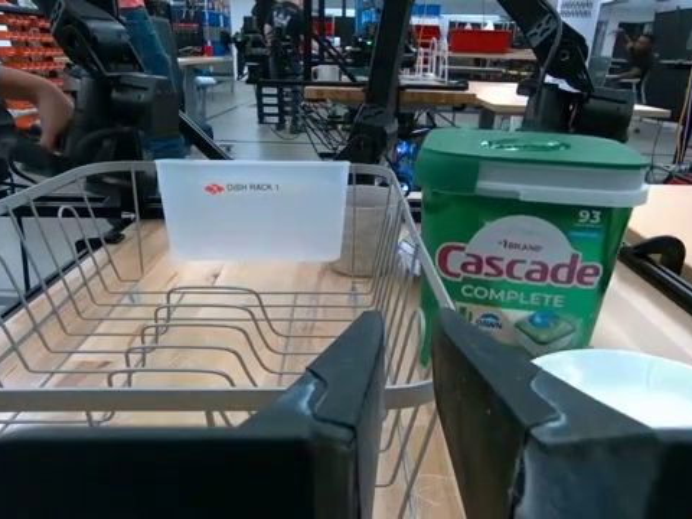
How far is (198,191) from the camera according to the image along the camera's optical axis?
48.7 cm

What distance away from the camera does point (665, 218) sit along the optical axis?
83.7cm

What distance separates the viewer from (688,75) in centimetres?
432.6

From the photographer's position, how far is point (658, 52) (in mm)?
4629

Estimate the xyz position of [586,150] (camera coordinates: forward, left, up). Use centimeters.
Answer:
(32.8, -17.2, 7.8)

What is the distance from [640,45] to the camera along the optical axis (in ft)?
14.754

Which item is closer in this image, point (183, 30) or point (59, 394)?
point (59, 394)

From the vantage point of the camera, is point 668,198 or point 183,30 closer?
point 668,198

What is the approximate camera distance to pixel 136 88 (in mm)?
634

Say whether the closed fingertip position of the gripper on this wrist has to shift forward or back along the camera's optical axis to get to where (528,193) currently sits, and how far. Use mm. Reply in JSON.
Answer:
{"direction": "forward", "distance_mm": 193}

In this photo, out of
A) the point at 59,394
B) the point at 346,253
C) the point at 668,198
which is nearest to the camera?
the point at 59,394

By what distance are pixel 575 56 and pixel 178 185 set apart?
1.705 feet

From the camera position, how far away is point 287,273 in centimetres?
58.7

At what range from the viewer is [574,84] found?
0.614 metres

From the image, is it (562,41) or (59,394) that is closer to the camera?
(59,394)

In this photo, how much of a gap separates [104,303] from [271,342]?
7.84 inches

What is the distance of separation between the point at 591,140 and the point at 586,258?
114mm

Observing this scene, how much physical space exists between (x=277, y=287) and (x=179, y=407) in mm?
382

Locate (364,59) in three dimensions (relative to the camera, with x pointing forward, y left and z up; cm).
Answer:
(275.9, -10.9, 117.8)

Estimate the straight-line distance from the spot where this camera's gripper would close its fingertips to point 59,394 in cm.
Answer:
13.3

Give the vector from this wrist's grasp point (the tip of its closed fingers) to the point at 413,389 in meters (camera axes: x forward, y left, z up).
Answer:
(0.056, -0.009, -0.027)

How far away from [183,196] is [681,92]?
5.426m

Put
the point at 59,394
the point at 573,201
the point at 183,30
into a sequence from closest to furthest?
the point at 59,394 → the point at 573,201 → the point at 183,30

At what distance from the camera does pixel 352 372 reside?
2.92 inches

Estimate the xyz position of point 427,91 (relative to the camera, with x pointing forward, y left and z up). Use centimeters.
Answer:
(251.5, -44.2, 90.7)

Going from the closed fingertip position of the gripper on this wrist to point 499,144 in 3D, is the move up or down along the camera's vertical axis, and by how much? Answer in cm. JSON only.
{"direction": "up", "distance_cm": 10.4}

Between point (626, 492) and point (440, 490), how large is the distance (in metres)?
0.288
